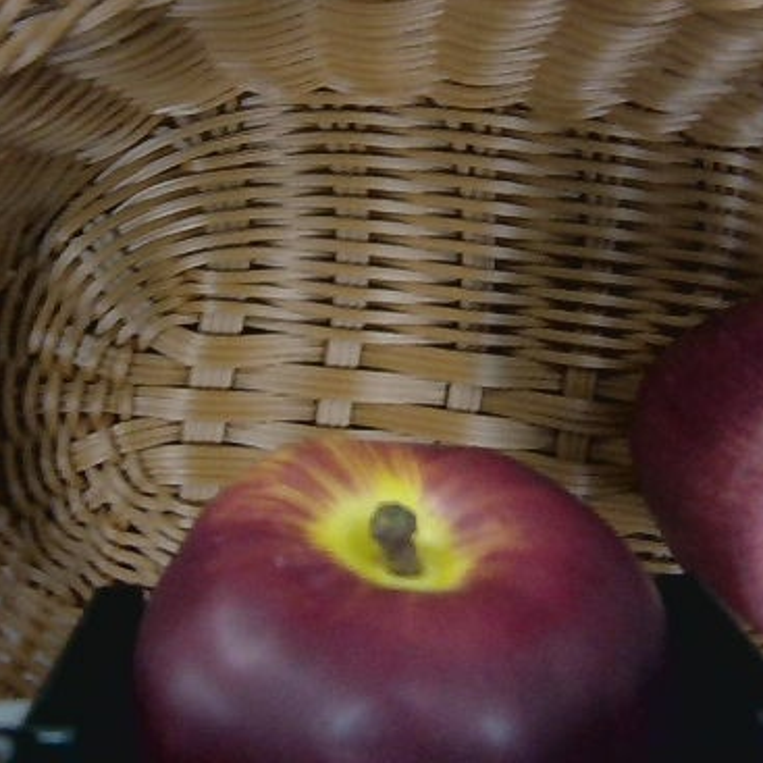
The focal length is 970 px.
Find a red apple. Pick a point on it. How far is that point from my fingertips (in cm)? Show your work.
Where the fingertips would meet: at (391, 612), depth ≈ 16.0 cm
Red apple: at (373, 601), depth ≈ 13.9 cm
Forward = object depth - fingertip depth = 13.9 - 16.0 = -2.1 cm
Right of the fingertips ≈ -0.4 cm
Down from the fingertips ≈ -0.9 cm
Straight-line distance = √(forward² + right² + down²) = √((-2.1)² + (-0.4)² + (-0.9)²) = 2.3 cm
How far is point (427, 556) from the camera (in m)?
0.148
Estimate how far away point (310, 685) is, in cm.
13.3
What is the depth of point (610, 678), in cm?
13.3
